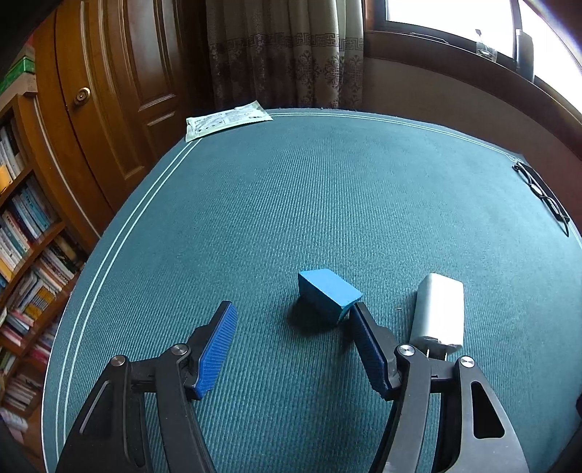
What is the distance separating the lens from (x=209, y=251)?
0.524ft

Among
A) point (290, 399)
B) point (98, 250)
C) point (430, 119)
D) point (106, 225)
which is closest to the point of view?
point (290, 399)

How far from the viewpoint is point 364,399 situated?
0.092 m

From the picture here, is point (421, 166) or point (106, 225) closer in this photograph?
point (421, 166)

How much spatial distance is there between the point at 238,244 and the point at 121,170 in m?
0.941

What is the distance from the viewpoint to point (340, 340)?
115 millimetres

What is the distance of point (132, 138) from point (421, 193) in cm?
101.5

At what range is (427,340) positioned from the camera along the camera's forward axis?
3.62 inches

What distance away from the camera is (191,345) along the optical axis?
0.078m

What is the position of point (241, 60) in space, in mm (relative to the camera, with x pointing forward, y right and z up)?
(608, -187, 697)

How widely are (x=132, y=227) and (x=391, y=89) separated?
0.817 m

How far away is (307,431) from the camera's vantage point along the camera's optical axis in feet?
0.274

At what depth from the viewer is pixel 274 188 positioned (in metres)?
0.203

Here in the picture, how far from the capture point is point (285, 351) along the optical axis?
4.44 inches

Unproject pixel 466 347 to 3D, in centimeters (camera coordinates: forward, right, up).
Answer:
(10.0, 11.2, -6.4)

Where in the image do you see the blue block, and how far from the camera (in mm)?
(330, 297), 107 mm

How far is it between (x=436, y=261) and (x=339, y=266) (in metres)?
0.077

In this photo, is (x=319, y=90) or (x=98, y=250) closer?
(x=98, y=250)
